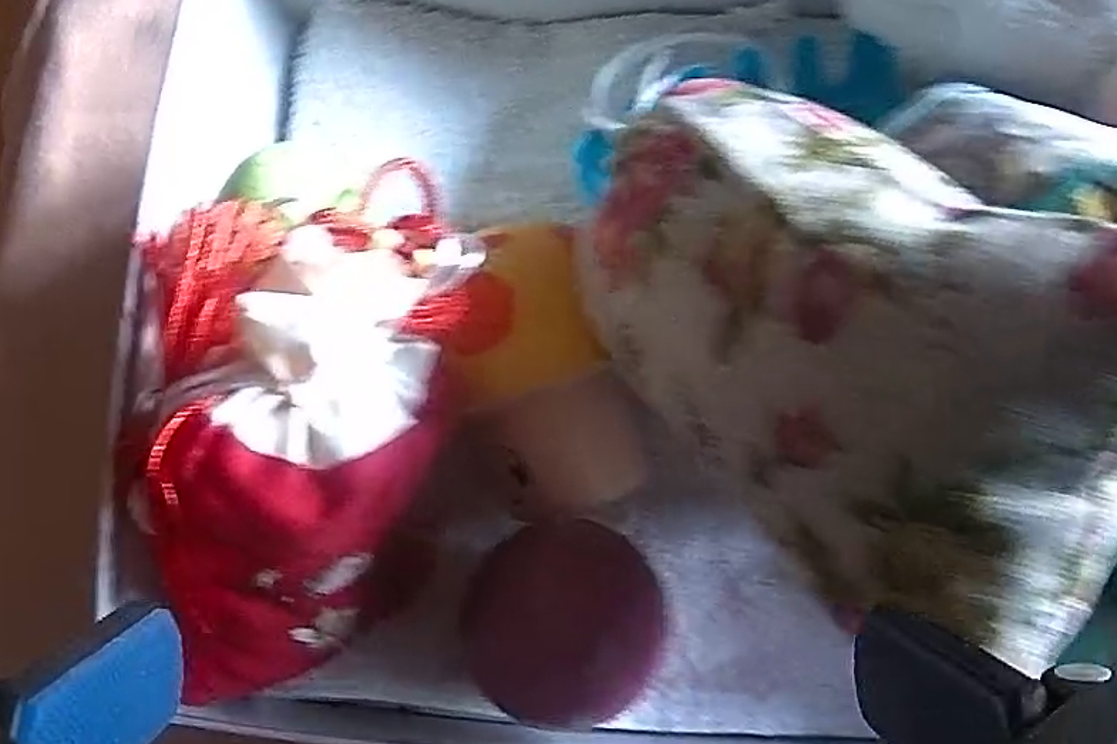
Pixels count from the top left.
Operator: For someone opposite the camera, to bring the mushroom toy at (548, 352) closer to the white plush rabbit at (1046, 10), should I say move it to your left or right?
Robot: Left.
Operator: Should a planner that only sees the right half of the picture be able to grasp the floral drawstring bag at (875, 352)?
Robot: Yes.
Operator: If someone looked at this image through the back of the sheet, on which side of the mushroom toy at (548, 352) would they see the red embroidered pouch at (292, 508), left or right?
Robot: Right.
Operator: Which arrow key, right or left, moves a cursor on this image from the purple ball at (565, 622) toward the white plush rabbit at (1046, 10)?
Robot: Right.
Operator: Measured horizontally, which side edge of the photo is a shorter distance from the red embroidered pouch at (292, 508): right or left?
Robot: Left.
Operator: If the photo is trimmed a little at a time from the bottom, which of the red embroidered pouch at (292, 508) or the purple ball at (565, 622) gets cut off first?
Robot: The purple ball.
